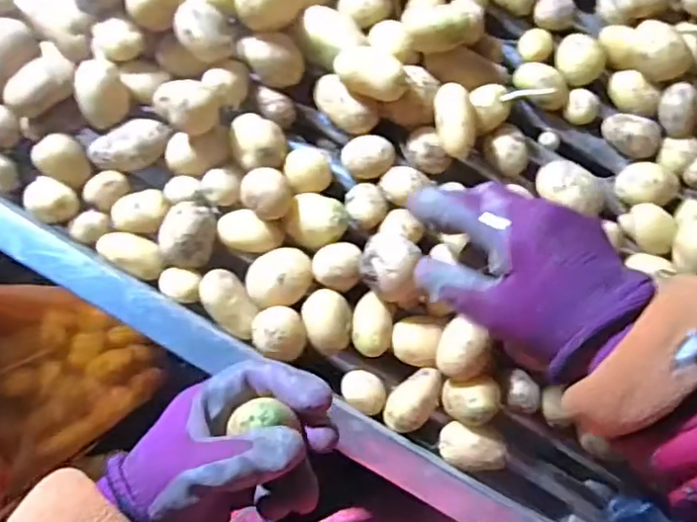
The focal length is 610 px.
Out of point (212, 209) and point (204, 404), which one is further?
point (212, 209)

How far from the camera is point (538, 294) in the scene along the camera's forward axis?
0.999 ft

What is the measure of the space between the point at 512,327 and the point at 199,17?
0.305 meters

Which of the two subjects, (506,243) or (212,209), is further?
(212,209)

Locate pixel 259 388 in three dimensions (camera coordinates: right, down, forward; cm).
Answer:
(-4.8, 7.0, 34.1)

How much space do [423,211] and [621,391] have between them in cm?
14.6

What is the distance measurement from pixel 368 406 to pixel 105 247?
220 mm

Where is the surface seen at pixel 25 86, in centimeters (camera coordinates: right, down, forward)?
(-22.3, -12.1, 44.3)

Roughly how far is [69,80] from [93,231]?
10.7 cm

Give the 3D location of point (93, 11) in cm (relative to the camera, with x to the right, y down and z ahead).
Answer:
(-18.2, -18.0, 45.8)

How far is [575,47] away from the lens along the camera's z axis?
469 millimetres

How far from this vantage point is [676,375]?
10.58 inches

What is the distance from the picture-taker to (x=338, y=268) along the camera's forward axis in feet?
1.432

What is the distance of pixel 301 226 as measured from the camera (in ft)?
1.456

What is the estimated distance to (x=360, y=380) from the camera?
43.6cm

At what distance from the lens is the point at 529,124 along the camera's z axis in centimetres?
49.0

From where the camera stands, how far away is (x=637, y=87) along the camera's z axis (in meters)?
0.463

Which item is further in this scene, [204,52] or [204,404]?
[204,52]

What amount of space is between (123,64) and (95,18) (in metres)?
0.036

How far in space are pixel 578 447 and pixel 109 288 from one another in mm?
350

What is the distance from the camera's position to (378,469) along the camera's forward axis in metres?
0.396
